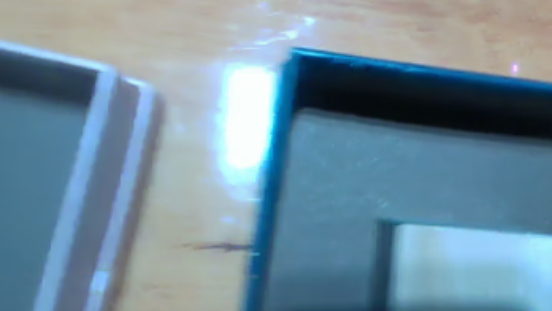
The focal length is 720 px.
**Question:** Which is at less depth: the surface at <433, 73> or the surface at <37, 215>?
**Answer:** surface at <433, 73>

**Question:** In this photo, does the surface at <422, 188> lie less than 200 millimeters from the point the shot was taken from?
**Answer:** no

**Question:** Based on this photo, what's the distance between the surface at <433, 73> and the surface at <199, 292>, in mm? Roughly is fine.
**Answer:** 142

**Question:** The surface at <199, 292> — depth, in mm? Roughly is fine.
**Answer:** 309

